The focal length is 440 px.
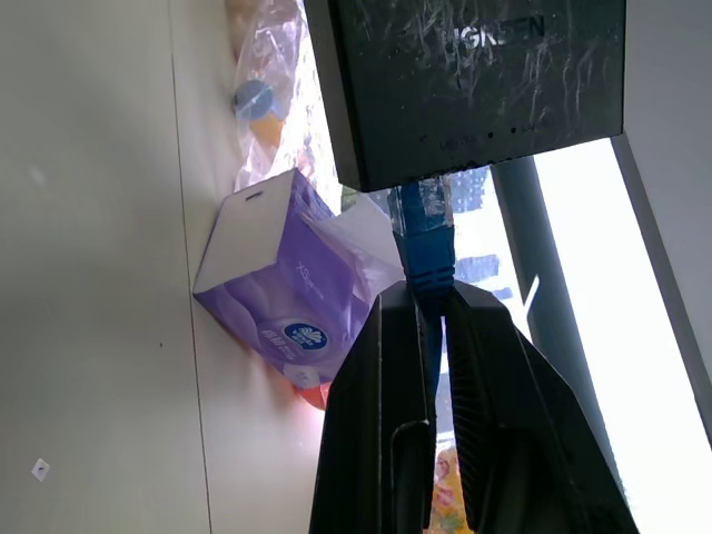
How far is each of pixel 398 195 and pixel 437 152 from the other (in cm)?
1.2

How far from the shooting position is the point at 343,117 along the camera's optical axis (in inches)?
2.58

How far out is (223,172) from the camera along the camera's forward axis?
0.33 m

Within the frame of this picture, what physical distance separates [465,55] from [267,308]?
0.678ft

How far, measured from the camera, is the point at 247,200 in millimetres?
283

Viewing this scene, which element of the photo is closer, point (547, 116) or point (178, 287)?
point (547, 116)

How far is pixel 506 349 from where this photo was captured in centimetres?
6.9

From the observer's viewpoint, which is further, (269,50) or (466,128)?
(269,50)

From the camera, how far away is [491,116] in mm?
68

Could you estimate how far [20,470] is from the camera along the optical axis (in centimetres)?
10.8

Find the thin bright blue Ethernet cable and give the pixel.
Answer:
[424, 237]

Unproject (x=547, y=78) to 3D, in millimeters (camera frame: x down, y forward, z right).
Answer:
(-30, 69, 31)

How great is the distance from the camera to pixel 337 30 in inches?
2.36

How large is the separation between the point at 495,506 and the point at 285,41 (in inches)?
17.04

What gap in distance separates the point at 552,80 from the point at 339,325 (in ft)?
0.71

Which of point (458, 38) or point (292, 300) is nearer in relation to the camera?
point (458, 38)

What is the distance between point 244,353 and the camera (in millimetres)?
285

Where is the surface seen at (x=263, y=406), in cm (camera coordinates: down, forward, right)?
(9.7, 29.9, -6.0)
